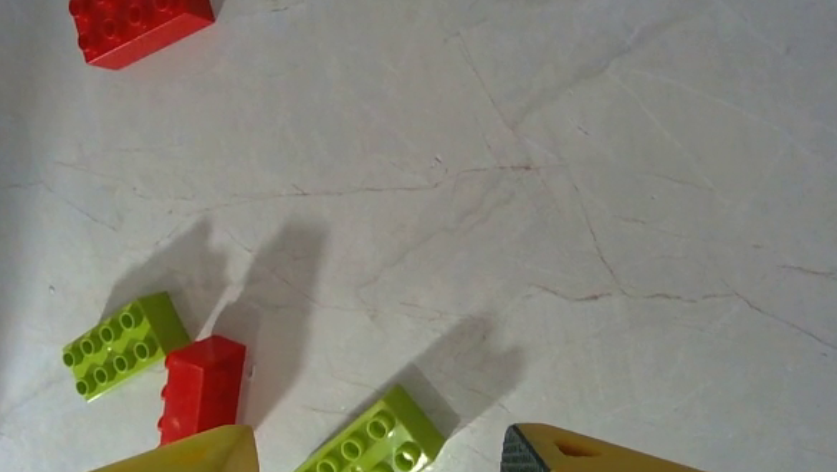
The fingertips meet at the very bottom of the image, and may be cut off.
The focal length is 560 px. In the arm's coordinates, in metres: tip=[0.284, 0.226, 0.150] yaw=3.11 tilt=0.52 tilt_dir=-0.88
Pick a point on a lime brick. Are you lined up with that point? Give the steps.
Lime brick: at (393, 441)
Going straight down, the gripper lands at: (505, 306)
Gap right in the image ≈ -0.041 m
Gap up in the image ≈ -0.054 m
Image right, in the arm's axes = (cos(yaw), sin(yaw)) = (cos(3.11), sin(3.11)) = (-1.000, 0.032)
Image up, in the arm's axes = (-sin(yaw), cos(yaw)) = (-0.032, -1.000)
Move = gap right · image right + gap up · image up = -0.041 · (-1.000, 0.032) + (-0.054) · (-0.032, -1.000) = (0.043, 0.053) m
Target = tip + move = (0.284, 0.226) + (0.043, 0.053) = (0.327, 0.279) m
Distance to move = √(0.043² + 0.053²) = 0.068 m
Lined up (within 0.02 m)? 0.068 ≥ 0.02, so no
